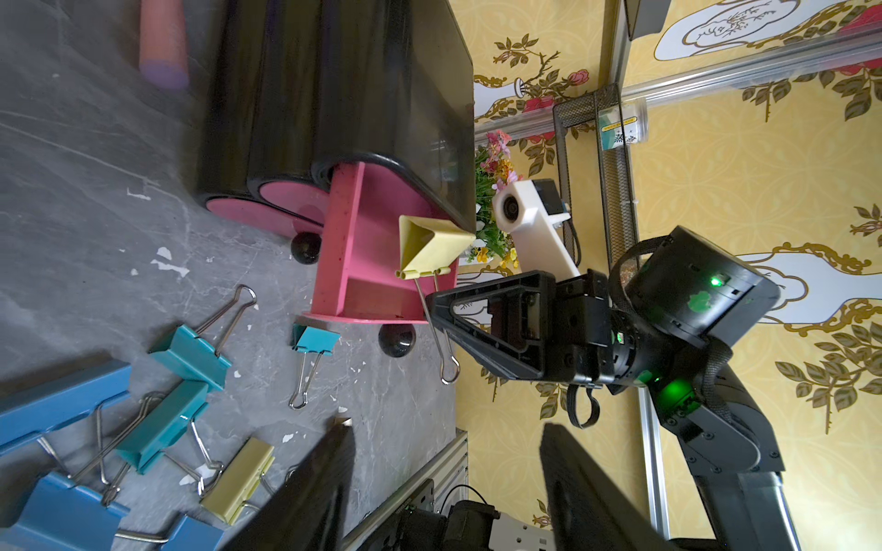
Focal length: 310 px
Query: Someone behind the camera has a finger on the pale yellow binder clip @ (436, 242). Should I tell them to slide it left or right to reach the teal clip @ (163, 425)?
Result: Left
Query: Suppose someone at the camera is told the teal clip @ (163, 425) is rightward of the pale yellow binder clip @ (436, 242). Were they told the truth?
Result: No
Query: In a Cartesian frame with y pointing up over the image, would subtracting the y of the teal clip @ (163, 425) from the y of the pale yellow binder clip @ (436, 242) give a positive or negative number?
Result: Positive
